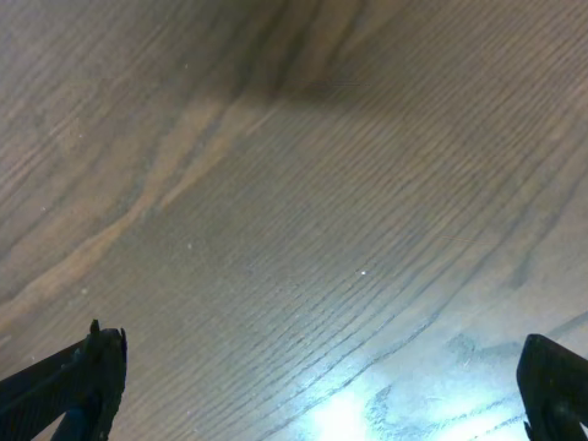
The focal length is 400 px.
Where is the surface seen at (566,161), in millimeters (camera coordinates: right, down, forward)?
(164, -36, 227)

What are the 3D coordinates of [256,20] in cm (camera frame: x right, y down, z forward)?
(-2.3, -12.6, 25.0)

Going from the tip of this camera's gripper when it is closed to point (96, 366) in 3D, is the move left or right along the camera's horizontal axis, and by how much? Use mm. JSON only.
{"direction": "left", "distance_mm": 48}

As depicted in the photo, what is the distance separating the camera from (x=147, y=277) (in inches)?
10.63

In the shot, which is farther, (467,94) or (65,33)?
(65,33)

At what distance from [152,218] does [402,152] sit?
0.166 metres

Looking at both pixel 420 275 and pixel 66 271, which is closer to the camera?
pixel 420 275

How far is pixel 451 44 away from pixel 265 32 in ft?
0.377

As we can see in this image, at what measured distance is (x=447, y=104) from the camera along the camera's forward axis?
235 millimetres

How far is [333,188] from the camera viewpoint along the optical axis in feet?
0.815

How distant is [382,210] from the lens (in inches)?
9.62

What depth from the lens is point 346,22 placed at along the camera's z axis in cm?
24.2

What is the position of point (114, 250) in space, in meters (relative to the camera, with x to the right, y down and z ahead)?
(-0.119, 0.020, 0.272)

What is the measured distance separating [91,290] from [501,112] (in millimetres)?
289

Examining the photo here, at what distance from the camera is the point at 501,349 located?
238 mm

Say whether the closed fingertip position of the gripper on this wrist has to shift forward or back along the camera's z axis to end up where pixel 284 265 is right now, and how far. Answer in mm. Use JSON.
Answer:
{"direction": "forward", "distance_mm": 161}

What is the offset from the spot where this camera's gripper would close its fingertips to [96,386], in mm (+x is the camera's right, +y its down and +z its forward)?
(-48, 1, -8)

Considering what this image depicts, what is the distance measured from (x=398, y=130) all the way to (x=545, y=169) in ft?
0.300

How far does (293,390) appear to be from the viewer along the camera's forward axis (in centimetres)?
25.9

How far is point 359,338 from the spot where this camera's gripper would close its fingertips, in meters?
0.165

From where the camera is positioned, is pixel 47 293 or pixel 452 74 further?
pixel 47 293

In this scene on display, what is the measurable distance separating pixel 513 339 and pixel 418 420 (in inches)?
3.11

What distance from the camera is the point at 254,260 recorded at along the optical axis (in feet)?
0.848

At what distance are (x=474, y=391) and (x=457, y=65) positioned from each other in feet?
0.663

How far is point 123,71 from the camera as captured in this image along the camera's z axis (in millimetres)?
265
